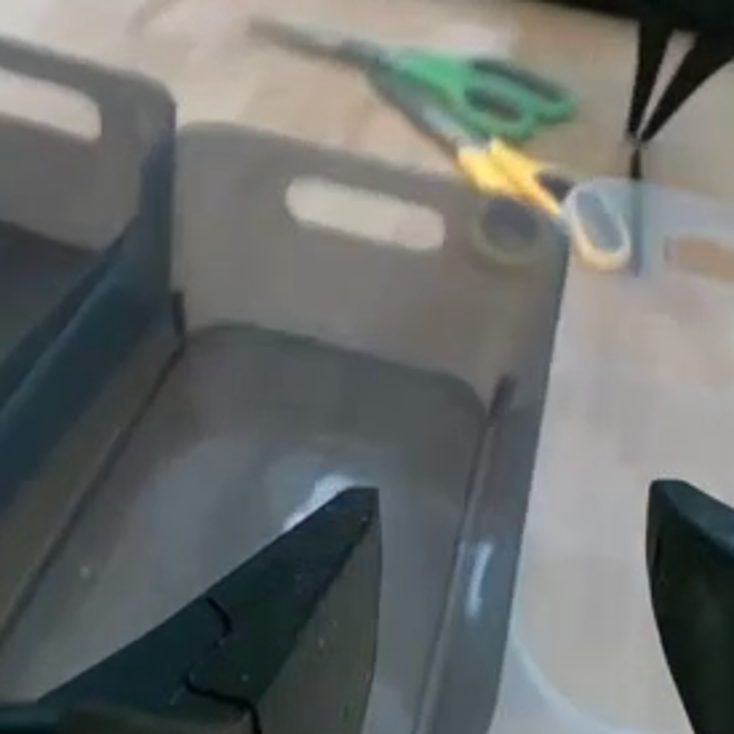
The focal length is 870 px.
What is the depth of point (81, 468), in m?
0.279
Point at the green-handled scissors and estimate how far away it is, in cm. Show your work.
Pixel: (495, 94)
Opposite edges: (262, 19), (563, 119)
Size in pixels = √((563 - 262)² + (119 - 19)²) = 317 px
Actual size ≈ 19.3 cm
Distance from the camera = focal length · actual size / size in pixels = 870 · 19.3 / 317 = 53.0 cm
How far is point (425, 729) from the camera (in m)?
0.237
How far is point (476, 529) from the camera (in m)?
0.285
